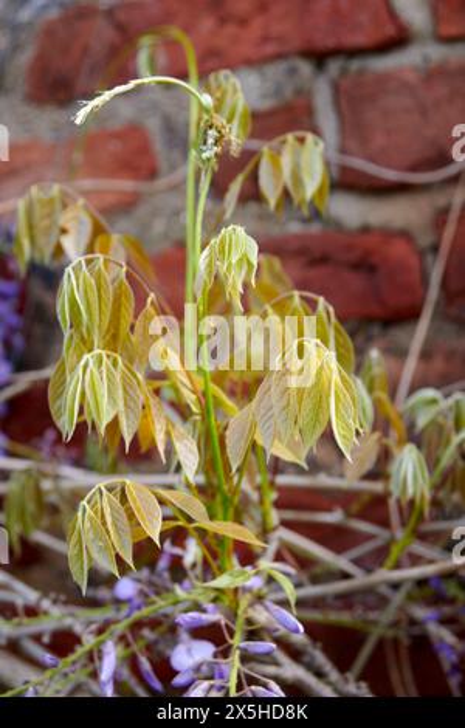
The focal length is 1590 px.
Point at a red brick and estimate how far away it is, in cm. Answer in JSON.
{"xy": [334, 271], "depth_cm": 130.3}
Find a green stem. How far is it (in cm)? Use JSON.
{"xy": [236, 645], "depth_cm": 83.8}
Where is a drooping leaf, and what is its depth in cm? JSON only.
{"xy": [341, 412], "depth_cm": 78.0}
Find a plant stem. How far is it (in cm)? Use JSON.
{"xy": [208, 375], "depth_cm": 83.8}
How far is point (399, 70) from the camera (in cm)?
129.1
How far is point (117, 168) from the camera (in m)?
1.385
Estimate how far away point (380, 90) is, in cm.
129.4
